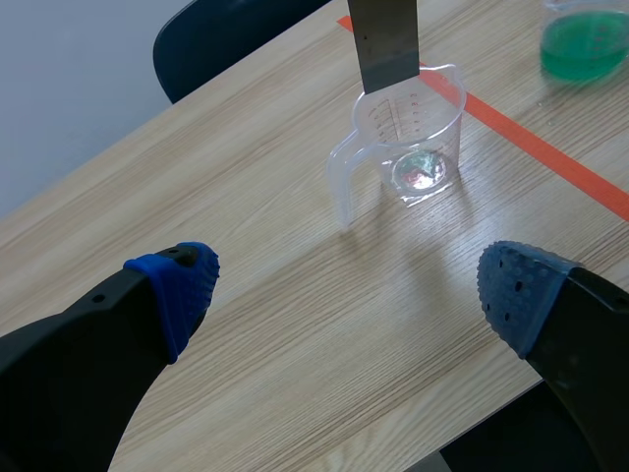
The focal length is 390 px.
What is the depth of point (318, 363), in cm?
32.3
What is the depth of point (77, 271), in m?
0.485
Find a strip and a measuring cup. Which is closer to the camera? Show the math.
Strip: at (612, 197), depth ≈ 30.7 cm
Measuring cup: at (407, 123), depth ≈ 37.8 cm
Depths: 30.7 < 37.8
Answer: strip
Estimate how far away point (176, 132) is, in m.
0.569
